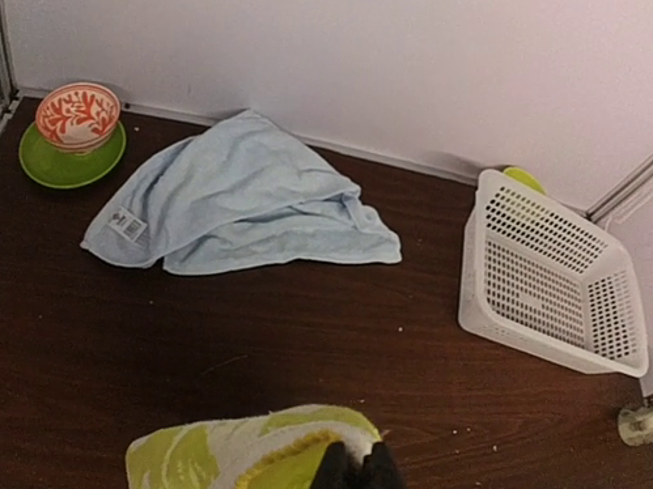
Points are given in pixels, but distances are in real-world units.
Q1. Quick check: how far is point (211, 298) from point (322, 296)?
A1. Approx. 0.138 meters.

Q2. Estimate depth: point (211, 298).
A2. Approx. 0.498 meters.

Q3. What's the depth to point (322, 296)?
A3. Approx. 0.549 meters.

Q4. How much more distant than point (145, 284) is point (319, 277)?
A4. Approx. 0.083 meters.

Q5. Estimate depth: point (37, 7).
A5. Approx. 0.459 meters.

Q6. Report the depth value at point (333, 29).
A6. Approx. 0.540 meters.

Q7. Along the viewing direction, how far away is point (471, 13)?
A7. Approx. 0.515 meters.

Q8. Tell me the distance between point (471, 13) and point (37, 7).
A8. Approx. 0.601 meters.

